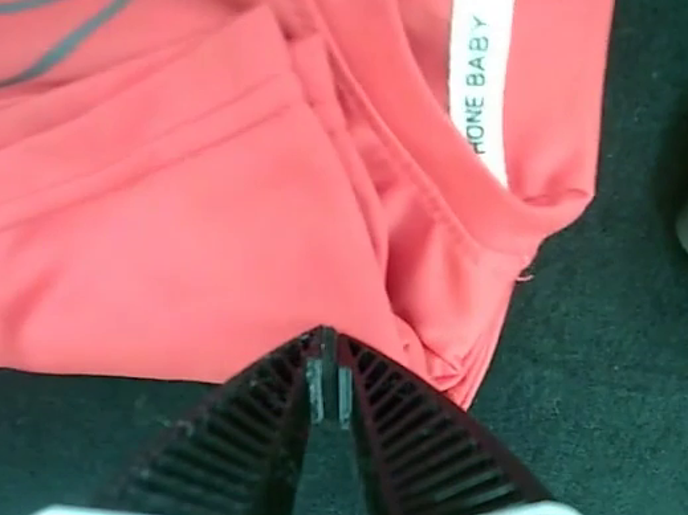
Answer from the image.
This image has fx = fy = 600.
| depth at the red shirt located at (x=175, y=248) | 141 mm |
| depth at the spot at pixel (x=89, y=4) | 127 mm |
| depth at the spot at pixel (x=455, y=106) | 112 mm |
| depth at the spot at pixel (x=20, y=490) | 208 mm |
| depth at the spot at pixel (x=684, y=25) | 133 mm |
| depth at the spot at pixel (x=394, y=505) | 84 mm |
